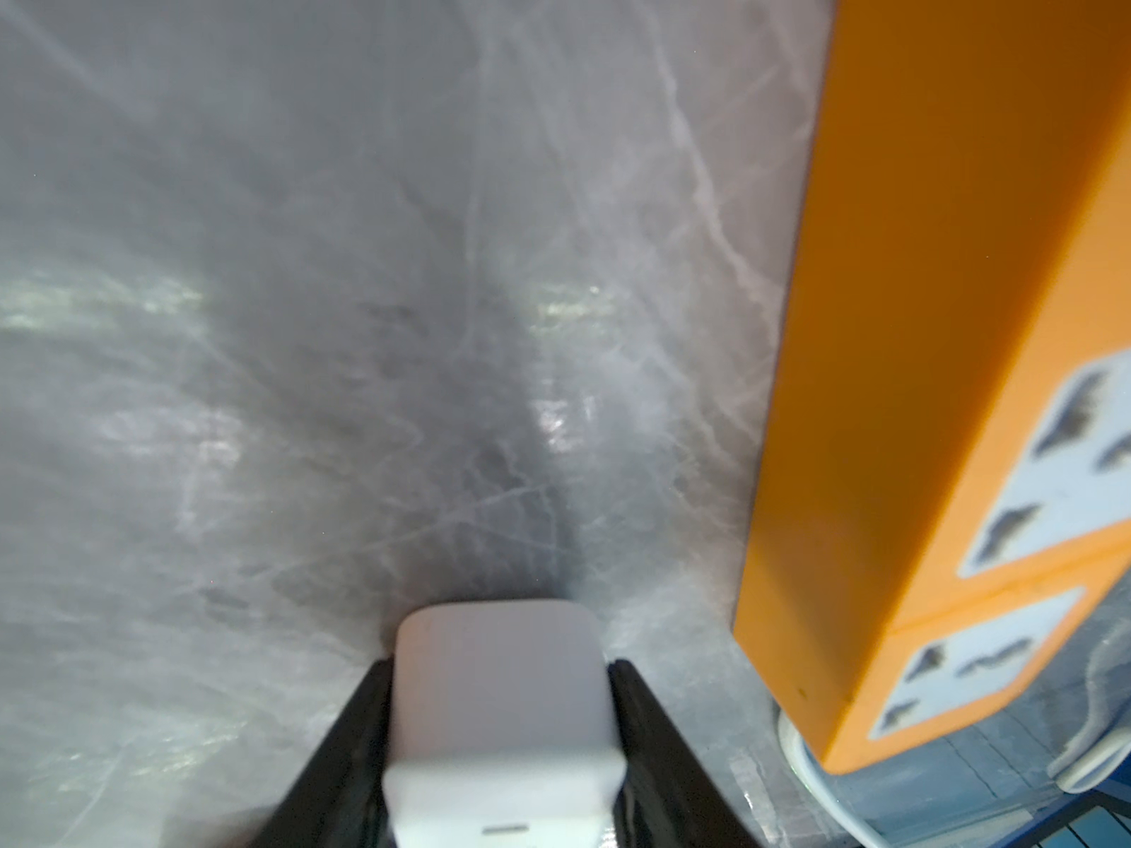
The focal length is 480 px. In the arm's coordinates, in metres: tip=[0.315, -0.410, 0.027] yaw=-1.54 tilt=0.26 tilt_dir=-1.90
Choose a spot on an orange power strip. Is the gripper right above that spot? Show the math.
Orange power strip: pixel (980, 463)
Going straight down, the gripper lands at: (505, 685)
Error right in the image ≈ 0.052 m
Error up in the image ≈ 0.059 m
Image right, in the arm's axes = (cos(yaw), sin(yaw)) = (cos(-1.54), sin(-1.54)) = (0.031, -1.000)
Image up, in the arm's axes = (-sin(yaw), cos(yaw)) = (1.000, 0.031)
Move = error right · image right + error up · image up = 0.052 · (0.031, -1.000) + 0.059 · (1.000, 0.031) = (0.061, -0.050) m
New position = tip + move = (0.315, -0.410) + (0.061, -0.050) = (0.376, -0.460) m
Distance to move = √(0.061² + (-0.050)²) = 0.079 m
Lined up (within 0.02 m)? 0.079 ≥ 0.02, so no
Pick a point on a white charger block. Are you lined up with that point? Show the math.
White charger block: pixel (503, 772)
Going straight down, the gripper lands at: (505, 685)
Error right in the image ≈ -0.005 m
Error up in the image ≈ 0.011 m (measured parallel to the ground, though from here the point appears below the landing spot)
Image right, in the arm's axes = (cos(yaw), sin(yaw)) = (cos(-1.54), sin(-1.54)) = (0.031, -1.000)
Image up, in the arm's axes = (-sin(yaw), cos(yaw)) = (1.000, 0.031)
Move = error right · image right + error up · image up = -0.005 · (0.031, -1.000) + 0.011 · (1.000, 0.031) = (0.011, 0.005) m
New position = tip + move = (0.315, -0.410) + (0.011, 0.005) = (0.326, -0.405) m
Distance to move = √(0.011² + 0.005²) = 0.012 m
Lined up (within 0.02 m)? 0.012 < 0.02, so yes
